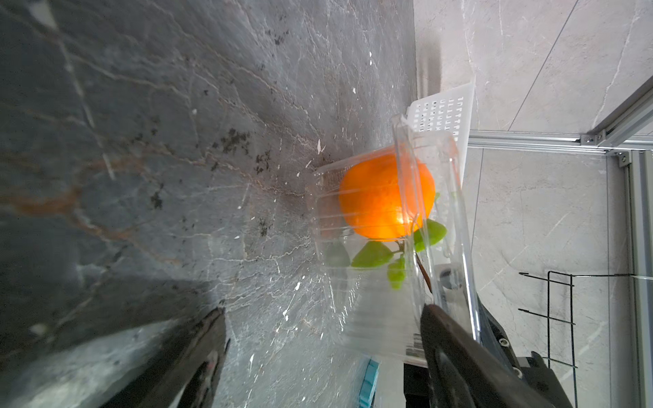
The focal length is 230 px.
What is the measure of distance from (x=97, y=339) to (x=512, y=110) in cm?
73.9

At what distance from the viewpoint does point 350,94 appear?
0.199m

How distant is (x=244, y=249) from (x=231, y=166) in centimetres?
3.8

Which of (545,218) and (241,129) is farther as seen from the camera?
(545,218)

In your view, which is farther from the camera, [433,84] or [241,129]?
[433,84]

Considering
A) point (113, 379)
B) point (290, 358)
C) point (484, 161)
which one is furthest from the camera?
point (484, 161)

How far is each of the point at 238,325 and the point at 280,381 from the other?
7.6cm

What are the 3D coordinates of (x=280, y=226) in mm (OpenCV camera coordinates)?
(-27, 17, 134)

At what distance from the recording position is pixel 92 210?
2.37 inches

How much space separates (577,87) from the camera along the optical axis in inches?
17.71

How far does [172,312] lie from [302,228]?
86mm

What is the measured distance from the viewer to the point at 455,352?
7.4 cm

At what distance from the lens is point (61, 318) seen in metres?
0.058

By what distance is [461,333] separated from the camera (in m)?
0.076

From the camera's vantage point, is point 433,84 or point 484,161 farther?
point 484,161

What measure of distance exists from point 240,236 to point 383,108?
258 mm

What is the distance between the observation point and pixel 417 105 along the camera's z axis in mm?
433

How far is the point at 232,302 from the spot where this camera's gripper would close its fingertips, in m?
0.046

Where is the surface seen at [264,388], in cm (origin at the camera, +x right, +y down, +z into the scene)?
(-3.8, 11.3, 14.2)

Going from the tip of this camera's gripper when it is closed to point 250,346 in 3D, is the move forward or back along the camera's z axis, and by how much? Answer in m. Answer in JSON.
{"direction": "forward", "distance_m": 0.030}

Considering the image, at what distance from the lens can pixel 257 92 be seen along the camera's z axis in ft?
0.344

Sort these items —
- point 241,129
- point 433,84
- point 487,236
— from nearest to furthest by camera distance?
point 241,129 < point 433,84 < point 487,236

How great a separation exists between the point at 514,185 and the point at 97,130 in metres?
0.777

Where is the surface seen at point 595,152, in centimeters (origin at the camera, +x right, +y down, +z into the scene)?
(64.4, -9.5, 54.4)

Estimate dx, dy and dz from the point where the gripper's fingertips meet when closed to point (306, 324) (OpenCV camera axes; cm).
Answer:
(-1.5, 4.7, 8.8)

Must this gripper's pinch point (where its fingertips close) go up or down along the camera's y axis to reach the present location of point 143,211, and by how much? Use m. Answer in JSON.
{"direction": "up", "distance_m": 0.046}

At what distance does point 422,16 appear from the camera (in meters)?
0.404
